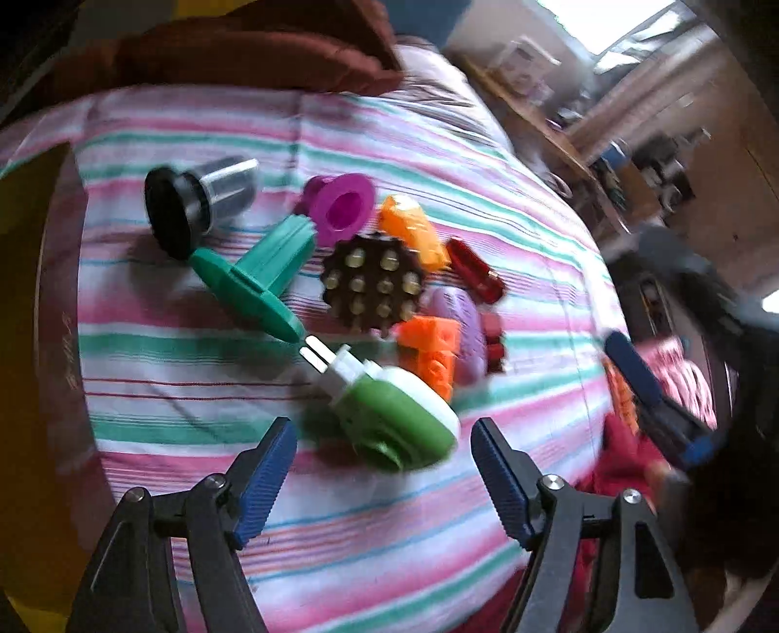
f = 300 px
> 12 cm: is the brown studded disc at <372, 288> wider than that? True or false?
false
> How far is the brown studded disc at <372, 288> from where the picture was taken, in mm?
164
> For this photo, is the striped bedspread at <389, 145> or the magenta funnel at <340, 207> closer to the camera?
magenta funnel
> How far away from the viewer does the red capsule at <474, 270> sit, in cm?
24.6
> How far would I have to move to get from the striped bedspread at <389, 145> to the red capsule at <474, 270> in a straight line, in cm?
17.3
